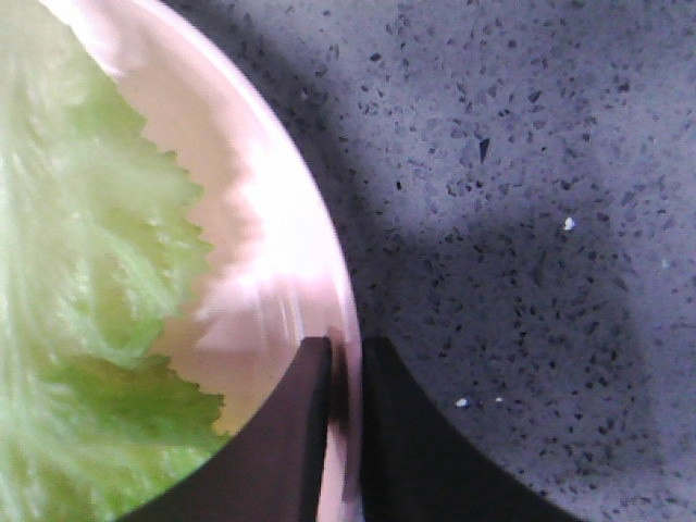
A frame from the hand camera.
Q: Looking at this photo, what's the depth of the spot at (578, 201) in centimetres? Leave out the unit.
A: 13.2
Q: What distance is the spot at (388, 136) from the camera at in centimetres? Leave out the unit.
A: 13.3
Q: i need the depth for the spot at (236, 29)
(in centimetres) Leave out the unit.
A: 13.3
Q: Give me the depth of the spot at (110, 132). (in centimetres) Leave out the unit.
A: 10.4
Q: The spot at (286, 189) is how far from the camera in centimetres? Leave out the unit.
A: 11.7
